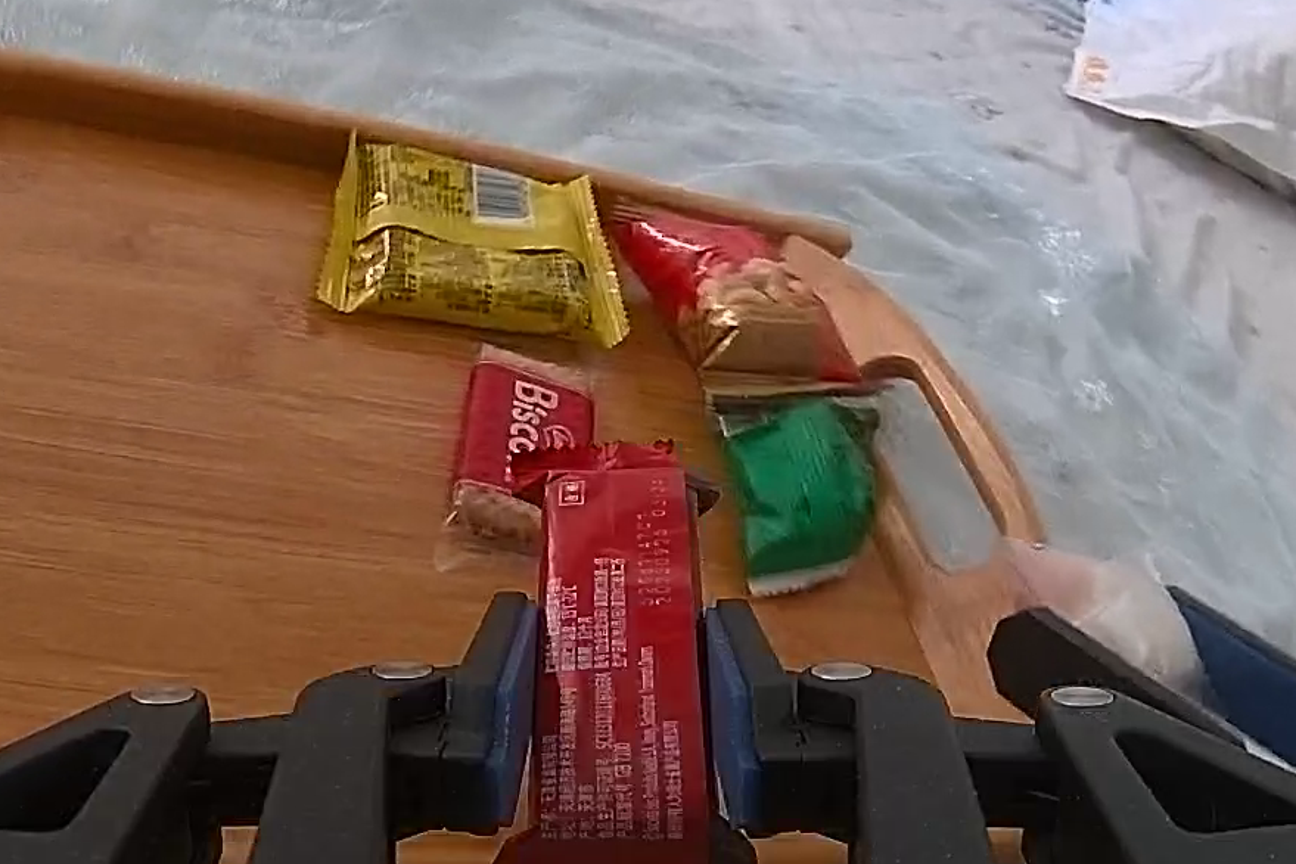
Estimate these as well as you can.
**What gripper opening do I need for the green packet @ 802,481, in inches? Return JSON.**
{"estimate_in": 1.5}

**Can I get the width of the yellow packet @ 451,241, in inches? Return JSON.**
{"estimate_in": 3.3}

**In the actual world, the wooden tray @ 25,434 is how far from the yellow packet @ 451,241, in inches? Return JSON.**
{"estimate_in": 5.4}

